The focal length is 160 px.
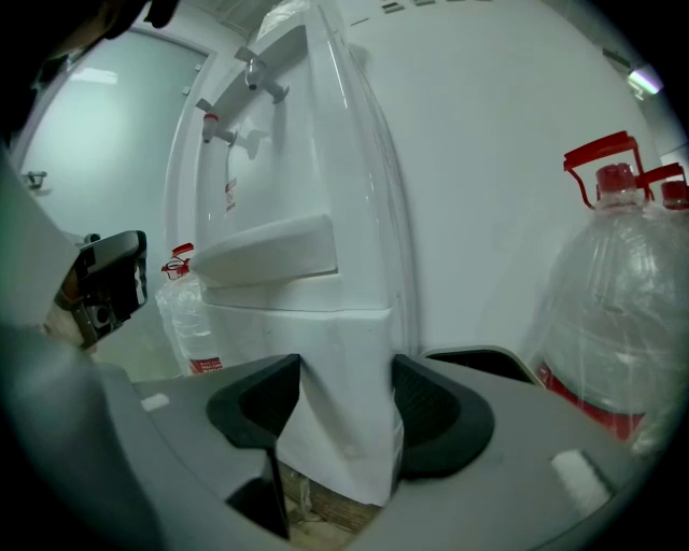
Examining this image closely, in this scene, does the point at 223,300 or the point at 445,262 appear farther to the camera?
the point at 445,262

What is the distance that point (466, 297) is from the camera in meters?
0.260

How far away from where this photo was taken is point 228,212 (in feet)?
0.659

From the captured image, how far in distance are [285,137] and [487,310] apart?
1.338 feet

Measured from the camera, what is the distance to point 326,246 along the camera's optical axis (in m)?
0.092

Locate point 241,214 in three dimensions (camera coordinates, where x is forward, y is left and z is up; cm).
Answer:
(18.1, 13.0, 7.5)

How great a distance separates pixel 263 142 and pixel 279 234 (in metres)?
0.158

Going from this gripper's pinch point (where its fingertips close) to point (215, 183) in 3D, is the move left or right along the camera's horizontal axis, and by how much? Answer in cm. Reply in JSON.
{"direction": "left", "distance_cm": 20.8}

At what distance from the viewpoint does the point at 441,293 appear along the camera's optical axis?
0.281 meters

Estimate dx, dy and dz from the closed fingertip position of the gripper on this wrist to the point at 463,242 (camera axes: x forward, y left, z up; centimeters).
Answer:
(14.9, -22.5, 11.0)

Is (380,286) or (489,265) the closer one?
(380,286)

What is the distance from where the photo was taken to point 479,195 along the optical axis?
228 millimetres

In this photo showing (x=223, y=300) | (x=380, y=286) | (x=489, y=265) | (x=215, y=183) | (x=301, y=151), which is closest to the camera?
(x=380, y=286)

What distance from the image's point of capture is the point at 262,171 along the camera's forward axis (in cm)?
13.5

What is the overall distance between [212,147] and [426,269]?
1.500 feet

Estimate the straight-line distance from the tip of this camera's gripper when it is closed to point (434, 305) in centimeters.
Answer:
25.8

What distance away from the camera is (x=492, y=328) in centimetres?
23.9

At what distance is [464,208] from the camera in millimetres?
245

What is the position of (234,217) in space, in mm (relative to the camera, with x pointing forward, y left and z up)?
(194, 151, 77)

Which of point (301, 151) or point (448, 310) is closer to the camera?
point (301, 151)

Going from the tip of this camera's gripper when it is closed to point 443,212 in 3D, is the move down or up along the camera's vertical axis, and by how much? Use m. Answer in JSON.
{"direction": "up", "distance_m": 0.166}

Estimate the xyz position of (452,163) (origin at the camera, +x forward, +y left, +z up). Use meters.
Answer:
(0.238, -0.204, 0.209)

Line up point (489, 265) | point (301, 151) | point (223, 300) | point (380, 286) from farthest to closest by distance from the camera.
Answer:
point (489, 265), point (223, 300), point (301, 151), point (380, 286)

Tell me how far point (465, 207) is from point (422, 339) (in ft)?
0.886

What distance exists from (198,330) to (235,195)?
340mm

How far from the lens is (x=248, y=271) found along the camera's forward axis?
0.115m

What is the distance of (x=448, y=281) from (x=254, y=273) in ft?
1.009
